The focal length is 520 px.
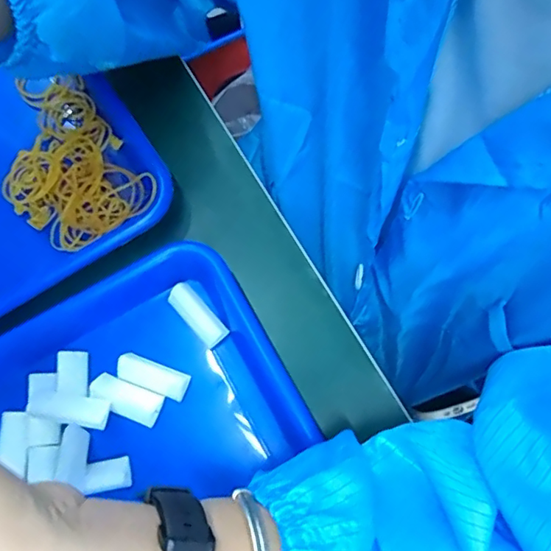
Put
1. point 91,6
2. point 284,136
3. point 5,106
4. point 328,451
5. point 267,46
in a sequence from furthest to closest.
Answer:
point 5,106, point 284,136, point 267,46, point 91,6, point 328,451

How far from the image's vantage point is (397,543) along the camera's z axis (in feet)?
0.74

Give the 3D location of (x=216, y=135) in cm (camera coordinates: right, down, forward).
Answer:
(-4.7, -11.0, 41.0)

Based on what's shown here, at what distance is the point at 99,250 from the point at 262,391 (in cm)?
14.5

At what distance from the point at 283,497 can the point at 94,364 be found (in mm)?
177

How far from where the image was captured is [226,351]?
13.86 inches

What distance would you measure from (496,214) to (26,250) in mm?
307

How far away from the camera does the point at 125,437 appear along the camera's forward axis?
33.8cm

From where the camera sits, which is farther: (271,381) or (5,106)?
(5,106)

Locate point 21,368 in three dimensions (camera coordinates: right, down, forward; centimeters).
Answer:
(-16.9, 6.2, 34.7)

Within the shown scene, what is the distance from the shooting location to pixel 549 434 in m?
0.22

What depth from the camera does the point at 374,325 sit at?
41.4 centimetres

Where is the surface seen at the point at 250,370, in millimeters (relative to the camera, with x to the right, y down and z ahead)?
(-17, 63, 346)

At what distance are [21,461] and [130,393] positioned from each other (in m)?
0.08

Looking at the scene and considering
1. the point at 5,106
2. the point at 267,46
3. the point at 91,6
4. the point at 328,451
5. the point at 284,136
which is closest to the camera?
the point at 328,451

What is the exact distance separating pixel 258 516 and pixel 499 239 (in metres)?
0.17

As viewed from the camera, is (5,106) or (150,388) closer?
(150,388)

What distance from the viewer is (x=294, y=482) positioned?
0.784 feet

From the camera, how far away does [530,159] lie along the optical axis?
0.718 ft

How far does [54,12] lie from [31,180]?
0.14m

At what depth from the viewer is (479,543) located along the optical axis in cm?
22.2

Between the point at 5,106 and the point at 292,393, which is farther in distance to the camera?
the point at 5,106

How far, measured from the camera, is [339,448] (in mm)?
261
